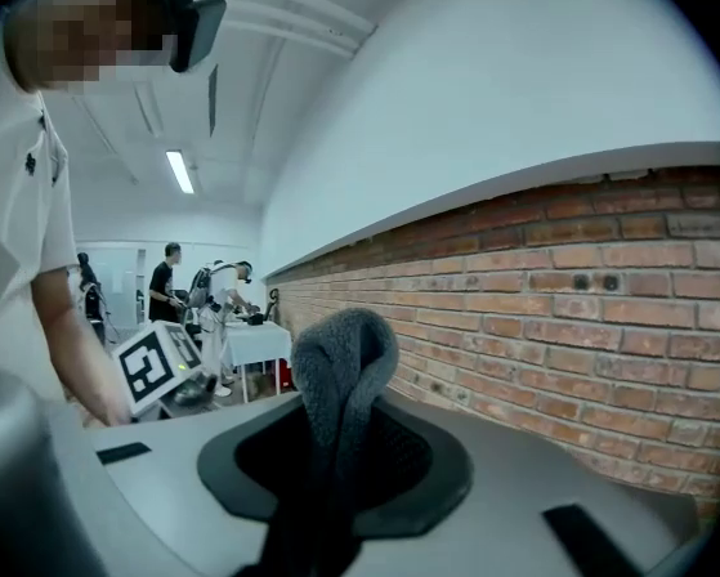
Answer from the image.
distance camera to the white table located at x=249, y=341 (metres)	1.632
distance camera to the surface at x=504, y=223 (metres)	0.473
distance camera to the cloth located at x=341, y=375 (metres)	0.085
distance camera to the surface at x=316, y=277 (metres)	1.562
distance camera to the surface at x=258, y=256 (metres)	3.783
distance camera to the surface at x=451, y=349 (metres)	0.593
